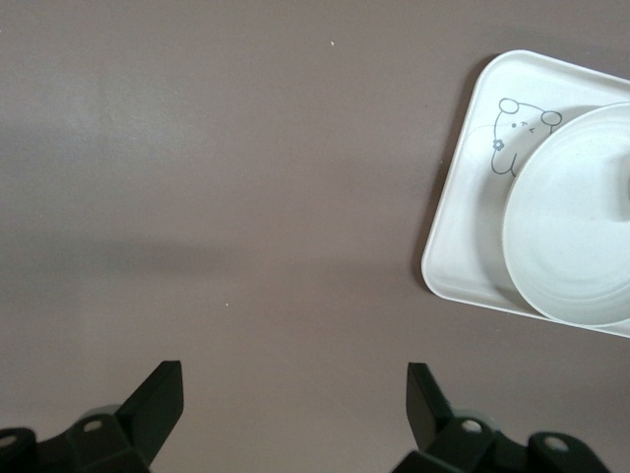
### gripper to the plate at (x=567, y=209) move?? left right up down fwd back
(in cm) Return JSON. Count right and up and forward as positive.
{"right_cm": 24.2, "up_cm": 7.5, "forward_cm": 19.6}

